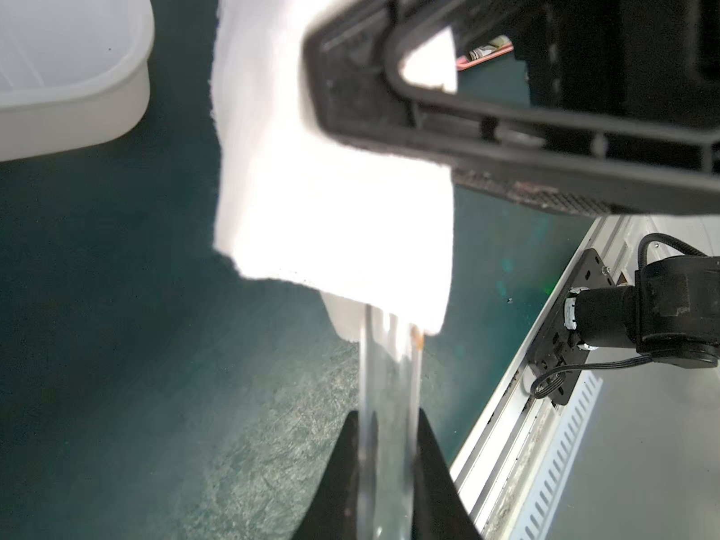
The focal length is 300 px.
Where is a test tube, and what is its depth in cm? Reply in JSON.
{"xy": [379, 439], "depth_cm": 8.1}
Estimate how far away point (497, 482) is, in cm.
28.0
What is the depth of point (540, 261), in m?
0.365
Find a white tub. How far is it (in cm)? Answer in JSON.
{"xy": [34, 42], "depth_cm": 17.5}
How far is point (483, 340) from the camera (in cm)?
30.2
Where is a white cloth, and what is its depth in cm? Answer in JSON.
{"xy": [334, 218], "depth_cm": 6.1}
